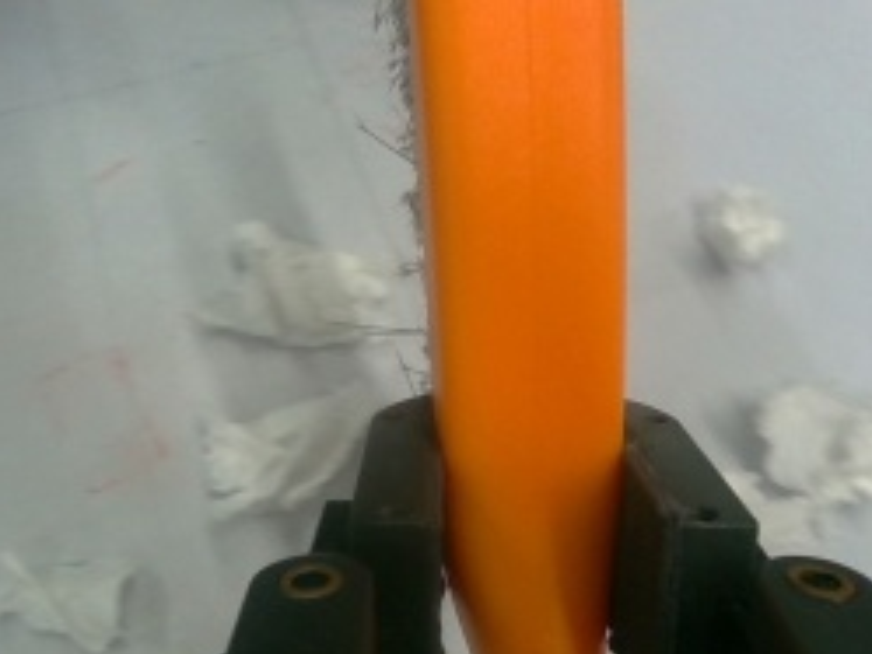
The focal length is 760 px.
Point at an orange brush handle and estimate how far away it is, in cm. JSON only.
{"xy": [516, 57], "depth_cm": 7.8}
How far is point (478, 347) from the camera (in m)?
0.09
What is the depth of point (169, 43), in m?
0.29
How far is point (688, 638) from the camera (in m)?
0.08
